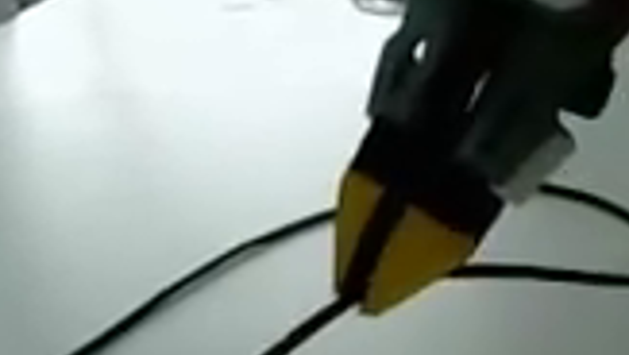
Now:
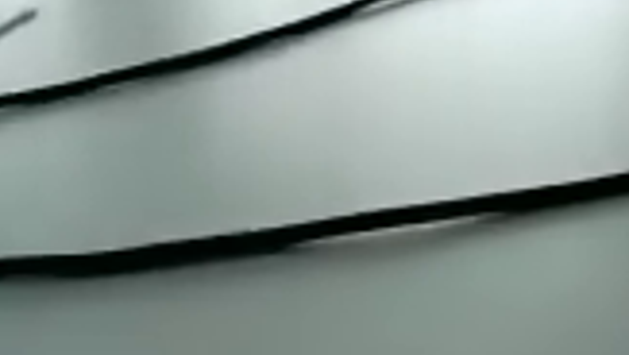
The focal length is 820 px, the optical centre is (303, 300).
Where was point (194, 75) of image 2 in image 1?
out of view
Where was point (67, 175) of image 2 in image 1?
out of view
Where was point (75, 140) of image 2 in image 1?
out of view
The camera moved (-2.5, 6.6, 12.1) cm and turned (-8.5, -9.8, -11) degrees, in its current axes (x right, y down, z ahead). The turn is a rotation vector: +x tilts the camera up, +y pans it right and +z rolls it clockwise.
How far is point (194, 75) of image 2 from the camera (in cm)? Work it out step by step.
Same point in image 1: out of view, so can't triangulate
Depth by eye ≈ 36.3 cm
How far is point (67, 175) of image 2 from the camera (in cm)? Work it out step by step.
Same point in image 1: out of view, so can't triangulate
Depth by eye ≈ 30.3 cm
